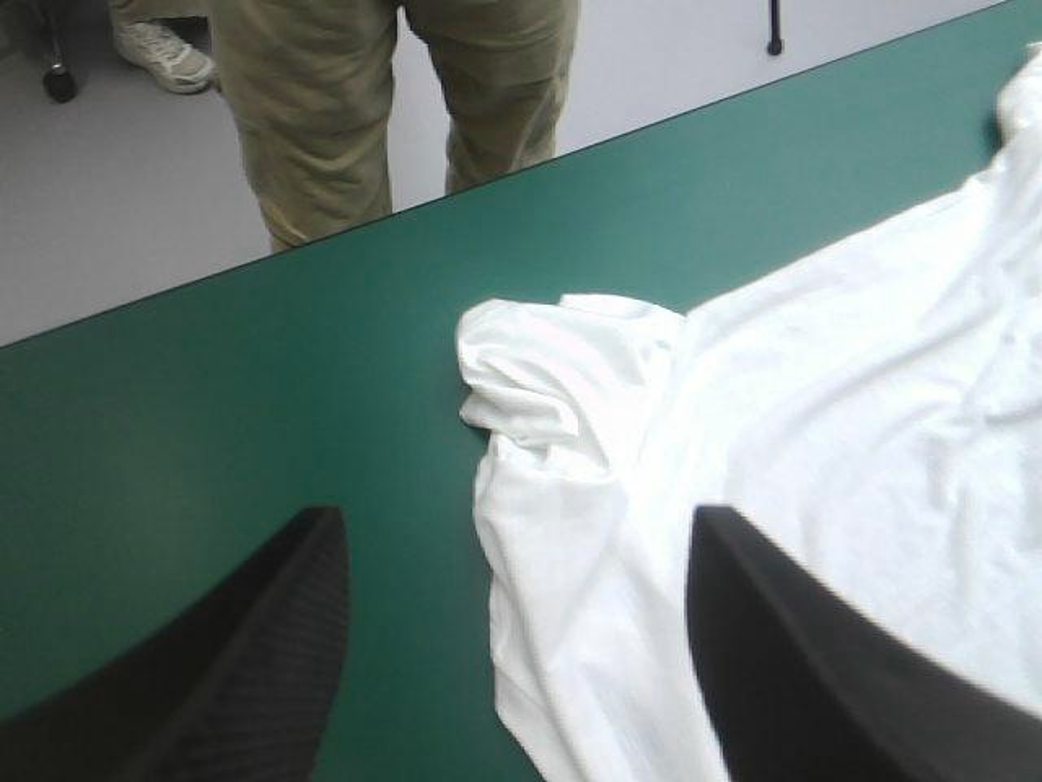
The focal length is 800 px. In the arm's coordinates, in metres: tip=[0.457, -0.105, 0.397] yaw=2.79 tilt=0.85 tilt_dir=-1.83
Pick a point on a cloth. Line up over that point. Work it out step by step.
Cloth: at (852, 398)
Where the gripper would land: (593, 702)
Offset right in the picture: about 0.153 m
Offset up in the picture: about 0.151 m
Picture right, in the arm's axes = (cos(yaw), sin(yaw)) = (cos(2.79), sin(2.79)) = (-0.939, 0.344)
Picture up, in the arm's axes = (-sin(yaw), cos(yaw)) = (-0.344, -0.939)
Move = offset right * picture right + offset up * picture up = 0.153 * (-0.939, 0.344) + 0.151 * (-0.344, -0.939) = (-0.196, -0.089) m
New position = tip + move = (0.457, -0.105) + (-0.196, -0.089) = (0.261, -0.194) m
Distance to move = sqrt((-0.196)^2 + (-0.089)^2) = 0.215 m
Already lined up (within 0.02 m)? 0.215 >= 0.02, so no
